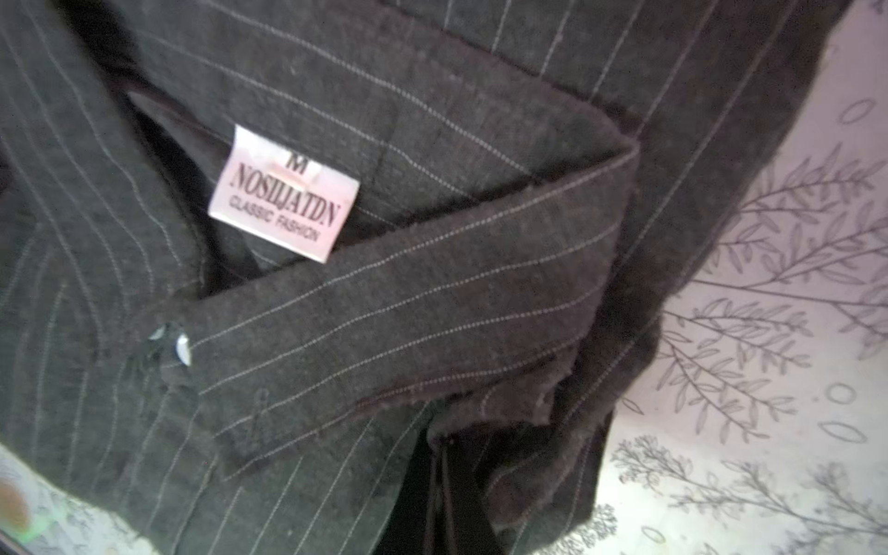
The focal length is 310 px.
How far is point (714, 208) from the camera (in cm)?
9.0
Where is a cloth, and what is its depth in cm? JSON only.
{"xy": [541, 211], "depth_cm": 7.7}
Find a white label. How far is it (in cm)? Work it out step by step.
Location: (282, 197)
Edges: (263, 238), (299, 153)
Size in the image = sqrt((299 - 263)^2 + (238 - 153)^2) = 92 px
True size: about 2.3 cm
Depth = focal length * true size / size in the image = 310 * 2.3 / 92 = 7.8 cm
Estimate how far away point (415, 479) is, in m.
0.07
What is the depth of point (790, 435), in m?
0.10
